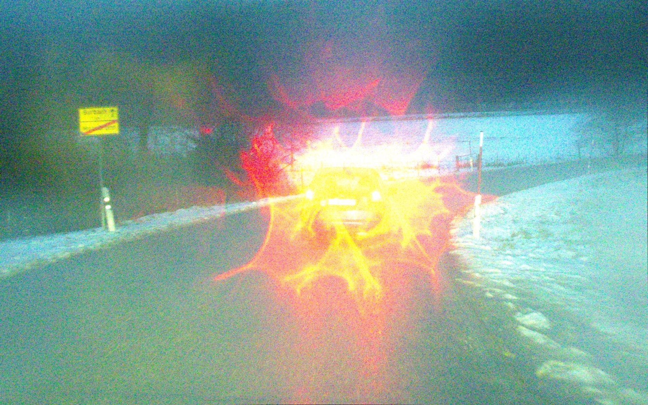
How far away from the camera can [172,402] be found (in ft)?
25.9

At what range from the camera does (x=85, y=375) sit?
8.66 metres

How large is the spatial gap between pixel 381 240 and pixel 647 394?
13368 mm

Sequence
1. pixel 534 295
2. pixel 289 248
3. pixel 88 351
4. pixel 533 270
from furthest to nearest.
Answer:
pixel 289 248 → pixel 533 270 → pixel 534 295 → pixel 88 351

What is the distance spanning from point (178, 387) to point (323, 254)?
42.7 ft

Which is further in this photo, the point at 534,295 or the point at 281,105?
the point at 281,105

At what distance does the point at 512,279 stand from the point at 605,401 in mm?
8233

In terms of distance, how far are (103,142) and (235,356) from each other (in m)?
15.9

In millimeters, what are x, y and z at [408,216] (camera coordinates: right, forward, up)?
(1612, 21626, -339)

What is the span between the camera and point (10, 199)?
3684 centimetres

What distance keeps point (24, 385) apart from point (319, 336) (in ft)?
10.8

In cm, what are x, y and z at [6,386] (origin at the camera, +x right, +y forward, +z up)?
(-223, 820, -133)

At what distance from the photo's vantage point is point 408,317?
12.3 metres

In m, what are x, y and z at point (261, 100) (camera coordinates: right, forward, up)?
(-2.70, 51.53, 4.34)

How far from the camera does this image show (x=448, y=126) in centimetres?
2406

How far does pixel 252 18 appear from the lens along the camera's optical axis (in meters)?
49.0

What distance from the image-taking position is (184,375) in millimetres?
8752

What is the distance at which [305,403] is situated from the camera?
26.4 feet

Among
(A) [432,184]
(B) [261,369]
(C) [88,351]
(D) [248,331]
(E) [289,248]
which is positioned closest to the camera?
(B) [261,369]

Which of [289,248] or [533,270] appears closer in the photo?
[533,270]

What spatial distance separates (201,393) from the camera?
27.1 ft

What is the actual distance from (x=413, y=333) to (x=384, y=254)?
33.7 feet

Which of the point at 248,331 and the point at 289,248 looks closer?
the point at 248,331
